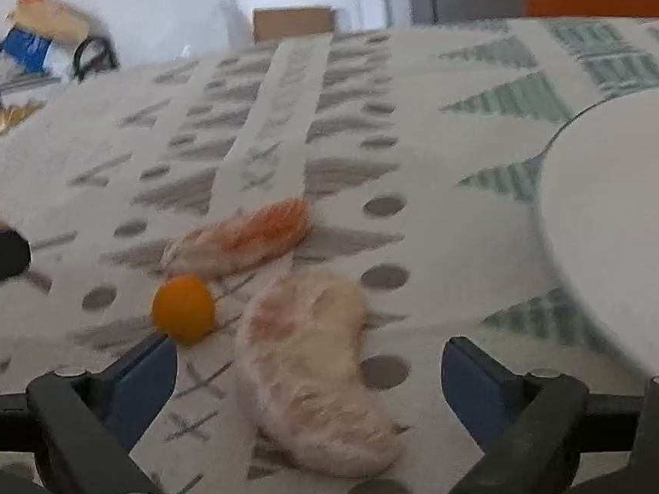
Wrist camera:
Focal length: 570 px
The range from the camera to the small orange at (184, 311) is 203 millimetres.
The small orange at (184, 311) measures 24 millimetres across.
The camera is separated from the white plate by 209 millimetres.
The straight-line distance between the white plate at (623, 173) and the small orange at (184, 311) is 181 millimetres.
